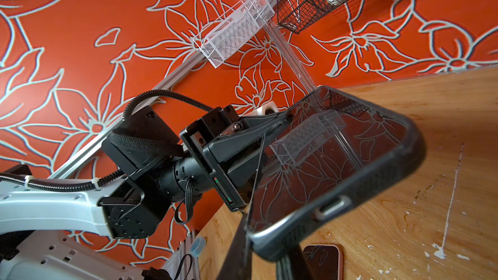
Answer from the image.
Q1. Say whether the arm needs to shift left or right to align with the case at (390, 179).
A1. right

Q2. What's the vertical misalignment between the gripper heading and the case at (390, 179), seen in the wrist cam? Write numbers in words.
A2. up: two inches

